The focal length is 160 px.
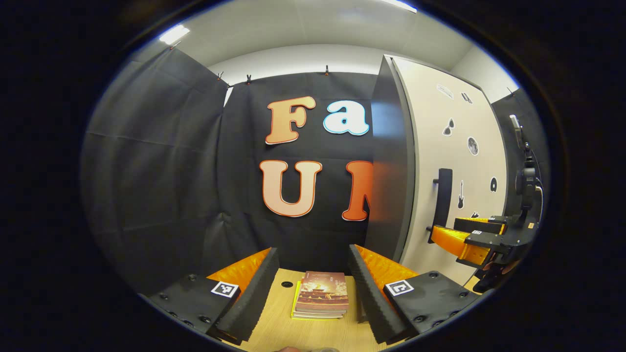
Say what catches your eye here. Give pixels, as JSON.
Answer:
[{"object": "handle", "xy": [444, 196]}, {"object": "wooden table", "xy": [274, 327]}]

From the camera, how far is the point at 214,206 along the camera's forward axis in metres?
0.72

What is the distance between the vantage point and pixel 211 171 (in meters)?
0.73

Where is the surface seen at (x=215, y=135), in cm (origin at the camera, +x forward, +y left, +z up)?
(77.0, 57.5, 28.7)

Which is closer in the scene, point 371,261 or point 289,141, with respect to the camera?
point 371,261

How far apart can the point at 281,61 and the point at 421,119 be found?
129.7 centimetres

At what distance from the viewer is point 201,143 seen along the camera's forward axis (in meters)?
0.67

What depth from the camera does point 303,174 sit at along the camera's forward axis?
71.9 centimetres

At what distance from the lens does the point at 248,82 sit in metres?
0.90

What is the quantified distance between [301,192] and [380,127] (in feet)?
1.50

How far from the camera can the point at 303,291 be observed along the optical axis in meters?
0.42

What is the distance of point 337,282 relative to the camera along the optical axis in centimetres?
47.1

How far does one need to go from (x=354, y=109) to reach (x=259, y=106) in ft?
1.85

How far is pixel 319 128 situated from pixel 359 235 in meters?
0.63

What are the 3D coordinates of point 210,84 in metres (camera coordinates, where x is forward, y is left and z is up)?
(0.669, 0.657, 0.686)

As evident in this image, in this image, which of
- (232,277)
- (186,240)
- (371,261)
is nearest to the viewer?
(232,277)

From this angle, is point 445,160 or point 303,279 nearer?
point 445,160

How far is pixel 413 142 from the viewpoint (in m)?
0.24
